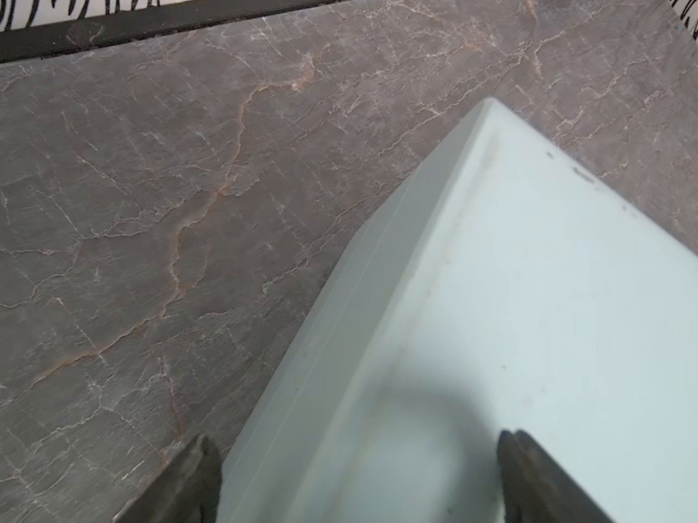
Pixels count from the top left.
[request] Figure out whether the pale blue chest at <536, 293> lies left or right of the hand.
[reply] Right.
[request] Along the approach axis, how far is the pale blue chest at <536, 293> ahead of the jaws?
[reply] 3.1 cm.
